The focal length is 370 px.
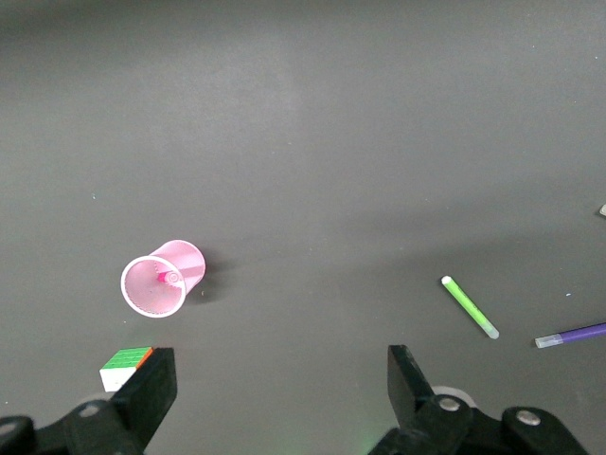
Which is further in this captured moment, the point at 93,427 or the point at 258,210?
the point at 258,210

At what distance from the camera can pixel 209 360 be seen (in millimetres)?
635

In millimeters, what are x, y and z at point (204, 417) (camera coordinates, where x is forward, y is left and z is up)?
(664, 184, -339)

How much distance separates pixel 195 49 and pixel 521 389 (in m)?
0.740

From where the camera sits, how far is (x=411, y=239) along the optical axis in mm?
562

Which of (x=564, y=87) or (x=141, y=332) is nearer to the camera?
(x=564, y=87)

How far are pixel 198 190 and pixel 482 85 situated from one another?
0.436m

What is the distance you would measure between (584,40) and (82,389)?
96.4 centimetres

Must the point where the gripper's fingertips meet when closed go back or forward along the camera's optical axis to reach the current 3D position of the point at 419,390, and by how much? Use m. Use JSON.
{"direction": "back", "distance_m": 0.048}

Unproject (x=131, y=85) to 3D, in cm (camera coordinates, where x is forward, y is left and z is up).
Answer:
(53.3, 25.6, 21.3)

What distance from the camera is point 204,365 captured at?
63.8 centimetres

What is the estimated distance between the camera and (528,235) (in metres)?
0.549

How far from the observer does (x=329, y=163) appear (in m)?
0.542

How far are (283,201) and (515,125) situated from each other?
0.349 metres

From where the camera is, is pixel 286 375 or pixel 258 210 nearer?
pixel 258 210

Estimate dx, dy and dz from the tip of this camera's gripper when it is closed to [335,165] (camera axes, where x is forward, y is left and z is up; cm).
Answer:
(37.8, -5.4, 16.0)

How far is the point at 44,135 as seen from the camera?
0.557 m

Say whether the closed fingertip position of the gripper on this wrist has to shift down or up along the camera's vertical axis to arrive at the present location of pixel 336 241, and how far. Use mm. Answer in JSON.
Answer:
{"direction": "up", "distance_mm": 47}

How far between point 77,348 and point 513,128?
0.793 meters

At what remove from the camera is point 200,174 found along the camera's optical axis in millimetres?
558

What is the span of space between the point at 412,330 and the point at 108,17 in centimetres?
65.2

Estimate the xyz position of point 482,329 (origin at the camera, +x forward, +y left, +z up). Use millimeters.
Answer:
(590, -285, -158)

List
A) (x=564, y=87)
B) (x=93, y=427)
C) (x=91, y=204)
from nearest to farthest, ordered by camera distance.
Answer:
(x=93, y=427) < (x=564, y=87) < (x=91, y=204)

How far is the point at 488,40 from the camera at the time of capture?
1.609 ft

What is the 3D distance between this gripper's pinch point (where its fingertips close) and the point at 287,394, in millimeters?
528

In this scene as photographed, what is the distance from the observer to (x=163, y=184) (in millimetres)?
565

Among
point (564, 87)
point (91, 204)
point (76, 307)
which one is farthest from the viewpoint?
point (76, 307)
